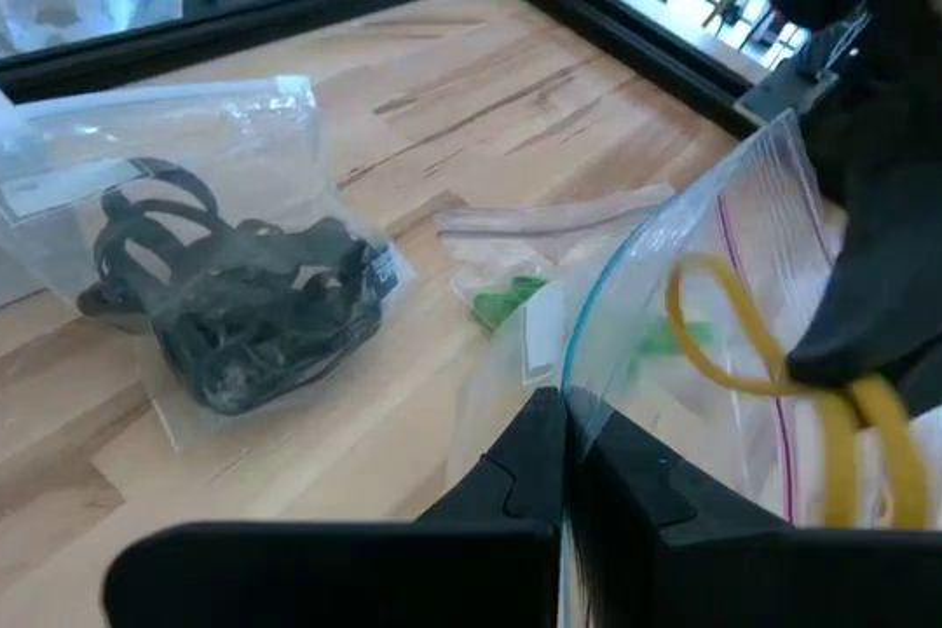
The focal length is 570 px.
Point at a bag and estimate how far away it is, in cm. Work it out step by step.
Location: (163, 206)
Opposite edges: (110, 93), (276, 399)
Size in pixels = sqrt((276 - 110)^2 + (399 - 93)^2) = 348 px
True size ≈ 14.6 cm
Distance from the camera = focal length * true size / size in pixels = 570 * 14.6 / 348 = 23.9 cm
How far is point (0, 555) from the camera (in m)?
0.20
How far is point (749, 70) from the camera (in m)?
0.57
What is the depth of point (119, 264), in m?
0.22
